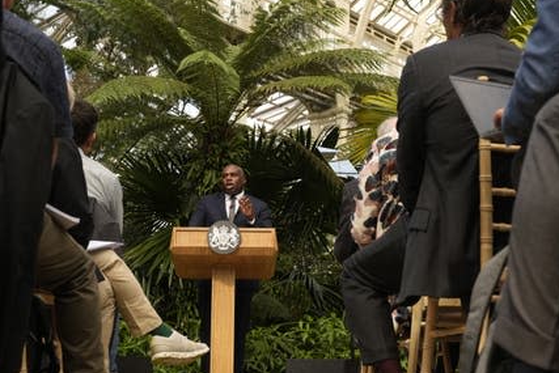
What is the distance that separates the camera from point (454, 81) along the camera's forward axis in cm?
307

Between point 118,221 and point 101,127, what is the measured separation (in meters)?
6.81

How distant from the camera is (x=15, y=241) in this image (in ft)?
9.87

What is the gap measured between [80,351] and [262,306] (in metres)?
7.79

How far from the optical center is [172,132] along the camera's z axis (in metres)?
13.3

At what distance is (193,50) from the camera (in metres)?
13.1

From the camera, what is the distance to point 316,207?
12.4 metres

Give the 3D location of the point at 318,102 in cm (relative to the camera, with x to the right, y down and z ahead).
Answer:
(68, -146, 2025)

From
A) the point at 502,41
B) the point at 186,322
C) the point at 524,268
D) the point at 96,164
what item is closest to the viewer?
the point at 524,268

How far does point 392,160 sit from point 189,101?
8.71 meters

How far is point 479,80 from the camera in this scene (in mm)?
3161

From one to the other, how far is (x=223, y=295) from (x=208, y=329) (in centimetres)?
62

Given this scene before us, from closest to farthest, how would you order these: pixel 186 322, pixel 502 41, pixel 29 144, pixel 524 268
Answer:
pixel 524 268, pixel 29 144, pixel 502 41, pixel 186 322

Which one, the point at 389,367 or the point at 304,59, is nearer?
the point at 389,367

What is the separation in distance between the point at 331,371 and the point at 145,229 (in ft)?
17.4

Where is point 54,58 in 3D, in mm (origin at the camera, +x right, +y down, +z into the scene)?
(-686, -391, 3516)

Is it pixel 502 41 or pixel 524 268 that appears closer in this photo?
pixel 524 268

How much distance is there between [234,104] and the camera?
12686 mm

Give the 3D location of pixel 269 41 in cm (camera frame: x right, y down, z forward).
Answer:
(-12, -165, 1318)

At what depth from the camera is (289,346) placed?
10.6m

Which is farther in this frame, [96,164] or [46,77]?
[96,164]

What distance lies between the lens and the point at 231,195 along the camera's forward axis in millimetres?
9237

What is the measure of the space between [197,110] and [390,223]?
897cm
